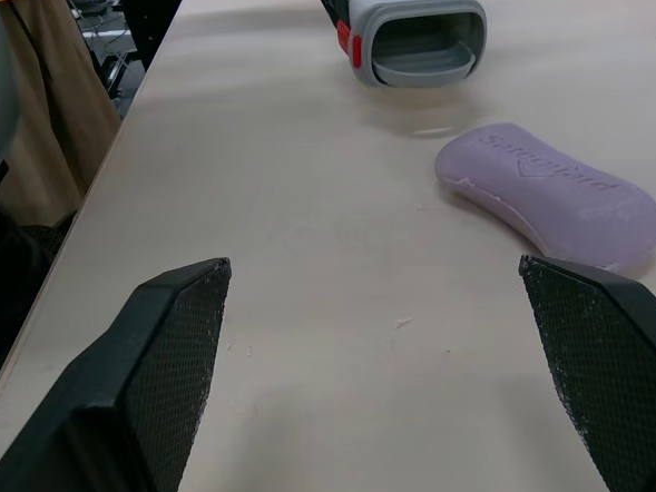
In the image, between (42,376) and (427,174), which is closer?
(42,376)

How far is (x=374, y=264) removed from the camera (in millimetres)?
167

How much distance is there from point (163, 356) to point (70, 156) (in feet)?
2.842

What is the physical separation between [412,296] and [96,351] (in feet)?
0.363

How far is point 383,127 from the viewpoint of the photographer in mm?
248

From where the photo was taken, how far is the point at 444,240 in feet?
0.570

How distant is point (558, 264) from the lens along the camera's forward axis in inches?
3.53

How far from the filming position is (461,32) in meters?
0.232

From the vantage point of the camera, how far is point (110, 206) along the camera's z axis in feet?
0.703

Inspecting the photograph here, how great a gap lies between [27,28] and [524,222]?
775mm

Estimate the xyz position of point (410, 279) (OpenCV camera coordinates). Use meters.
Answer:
(0.030, 0.013, 0.159)

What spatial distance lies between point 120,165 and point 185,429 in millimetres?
211

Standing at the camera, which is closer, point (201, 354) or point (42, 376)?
point (201, 354)

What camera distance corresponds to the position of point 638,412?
0.063 m

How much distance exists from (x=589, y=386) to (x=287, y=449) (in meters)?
0.071

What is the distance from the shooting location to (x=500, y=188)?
165 millimetres

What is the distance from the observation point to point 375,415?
0.119 metres

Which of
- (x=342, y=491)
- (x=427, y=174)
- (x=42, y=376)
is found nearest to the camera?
(x=342, y=491)

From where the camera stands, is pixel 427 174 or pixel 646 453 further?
pixel 427 174

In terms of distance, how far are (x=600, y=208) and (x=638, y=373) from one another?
0.339ft

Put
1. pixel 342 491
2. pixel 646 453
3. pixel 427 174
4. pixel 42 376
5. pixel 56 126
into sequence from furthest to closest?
pixel 56 126
pixel 427 174
pixel 42 376
pixel 342 491
pixel 646 453

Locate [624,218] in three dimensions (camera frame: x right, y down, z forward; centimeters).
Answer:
(10.2, -0.9, 14.5)

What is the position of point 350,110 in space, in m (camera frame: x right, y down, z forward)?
(0.014, -0.084, 0.267)
